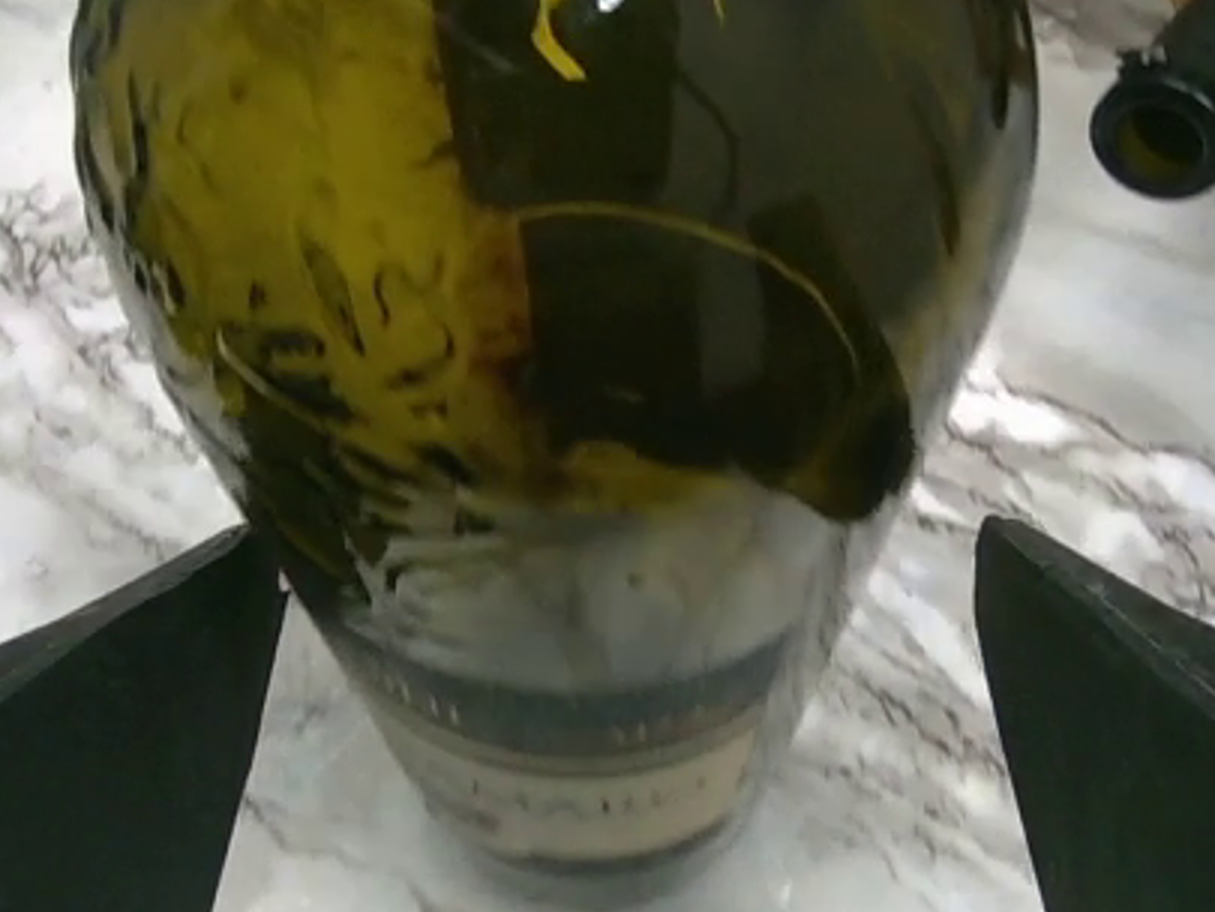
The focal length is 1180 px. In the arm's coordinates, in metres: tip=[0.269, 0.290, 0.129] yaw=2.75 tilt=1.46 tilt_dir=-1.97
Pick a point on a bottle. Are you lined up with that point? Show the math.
Bottle: pixel (556, 214)
Where the gripper would land if lowered straight down: (623, 555)
Offset right in the image ≈ -0.004 m
Offset up in the image ≈ -0.018 m (measured in the arm's xy plane; from this camera angle, the point appears above the landing spot)
Image right, in the arm's axes = (cos(yaw), sin(yaw)) = (cos(2.75), sin(2.75)) = (-0.924, 0.382)
Image up, in the arm's axes = (-sin(yaw), cos(yaw)) = (-0.382, -0.924)
Move = offset right * image right + offset up * image up = -0.004 * (-0.924, 0.382) + (-0.018) * (-0.382, -0.924) = (0.011, 0.015) m
Goal = tip + move = (0.269, 0.290) + (0.011, 0.015) = (0.280, 0.305) m
Length of the move = sqrt(0.011^2 + 0.015^2) = 0.019 m
Lined up (within 0.02 m)? 0.019 < 0.02, so yes
